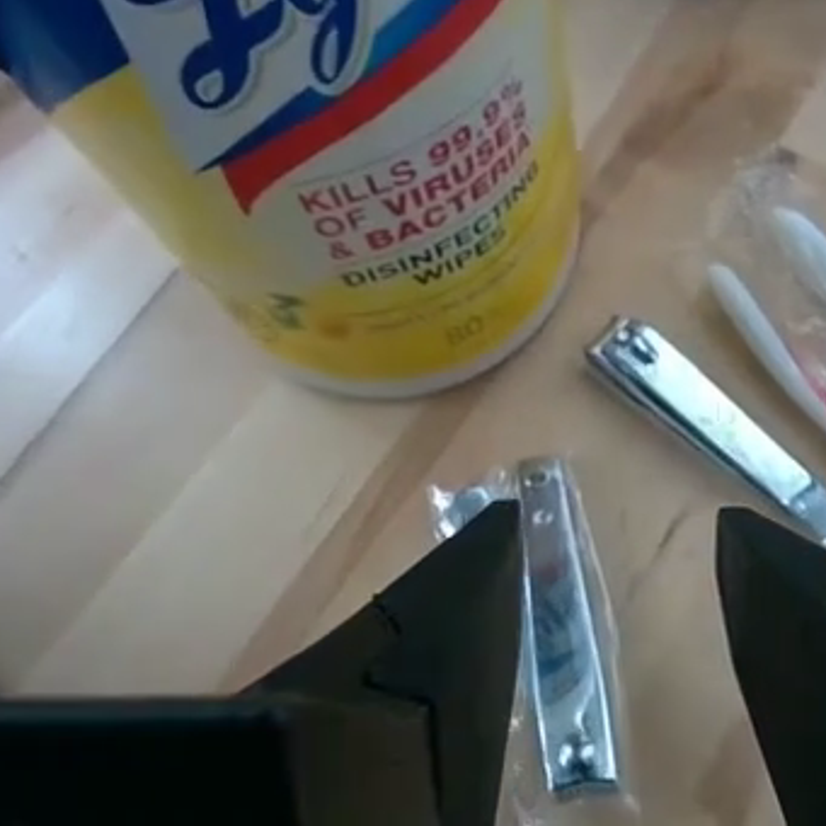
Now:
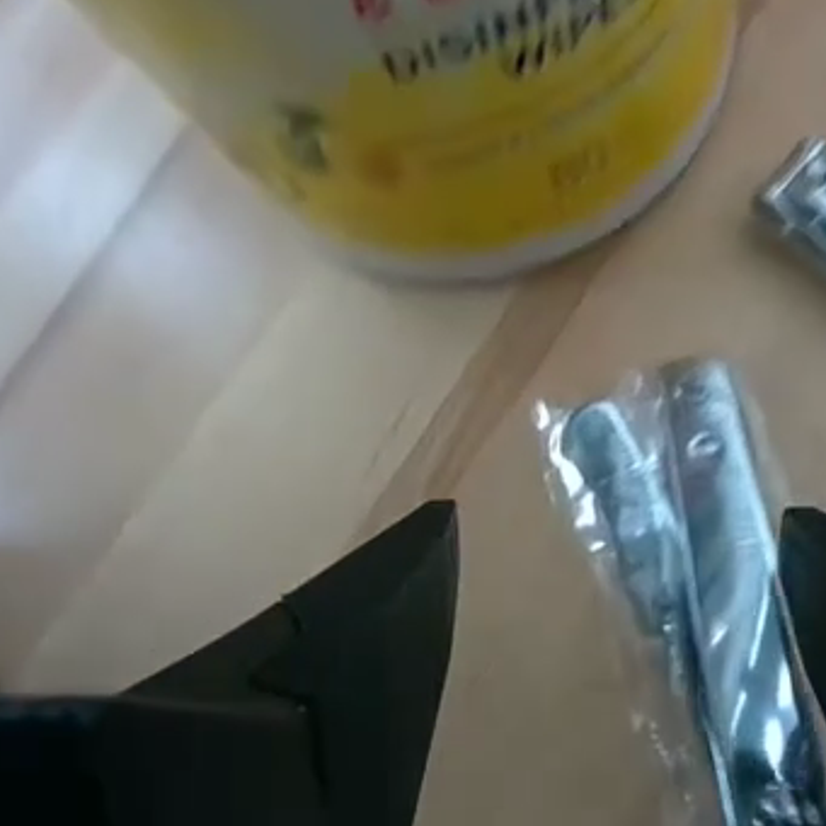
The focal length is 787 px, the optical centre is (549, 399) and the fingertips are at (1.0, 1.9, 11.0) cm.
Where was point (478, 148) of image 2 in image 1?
[398, 321]
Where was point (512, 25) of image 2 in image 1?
[421, 259]
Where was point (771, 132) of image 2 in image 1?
[598, 305]
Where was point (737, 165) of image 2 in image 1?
[575, 326]
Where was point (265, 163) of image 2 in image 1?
[253, 317]
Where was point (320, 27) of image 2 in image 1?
[308, 259]
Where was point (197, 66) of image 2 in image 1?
[217, 262]
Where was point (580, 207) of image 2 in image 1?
[465, 355]
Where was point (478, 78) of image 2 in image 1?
[401, 285]
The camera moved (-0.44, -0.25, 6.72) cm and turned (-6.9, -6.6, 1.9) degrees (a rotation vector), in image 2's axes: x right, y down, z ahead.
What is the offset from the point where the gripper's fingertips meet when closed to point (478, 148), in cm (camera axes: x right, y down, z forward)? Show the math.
In image 1: (398, 321)
Lens distortion: small
With the camera's turn undone = (398, 321) rotated by (6.9, 6.6, -1.9) degrees = (484, 229)
Shift in y = 229 - 148 = 81 px
Pixels from centre = 229 - 399 = -170 px
Depth = (focal length * move down - pixels from centre * move ahead) / shift = (787 * (-0.25) - (-170) * 6.72) / 81 = (-196.75 - (-1142.4)) / 81 = 945.65 / 81 = 11.7 cm
Right of the camera = (x - centre x) * depth / focal length = (478 - 549) * 11.7 / 787 = -1.1 cm
Down from the camera = (y - centre y) * depth / focal length = (148 - 399) * 11.7 / 787 = -3.7 cm
From the fingertips = (right, down, depth) - fingertips = (-1.1, -3.7, 11.7) - (1.0, 1.9, 11.0) = (-2.1, -5.6, 0.7) cm
Between the fingers? no
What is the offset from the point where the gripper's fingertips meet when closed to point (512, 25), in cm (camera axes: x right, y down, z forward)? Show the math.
In image 1: (421, 259)
Lens distortion: small
With the camera's turn undone = (421, 259) rotated by (6.9, 6.6, -1.9) degrees = (504, 164)
Shift in y = 164 - 25 = 139 px
Pixels from centre = 164 - 399 = -235 px
Depth = (focal length * move down - pixels from centre * move ahead) / shift = (787 * (-0.25) - (-235) * 6.72) / 139 = (-196.75 - (-1579.2)) / 139 = 1382.45 / 139 = 9.9 cm
Right of the camera = (x - centre x) * depth / focal length = (512 - 549) * 9.9 / 787 = -0.5 cm
Down from the camera = (y - centre y) * depth / focal length = (25 - 399) * 9.9 / 787 = -4.7 cm
From the fingertips = (right, down, depth) - fingertips = (-0.5, -4.7, 9.9) - (1.0, 1.9, 11.0) = (-1.5, -6.6, -1.1) cm
Between the fingers? no
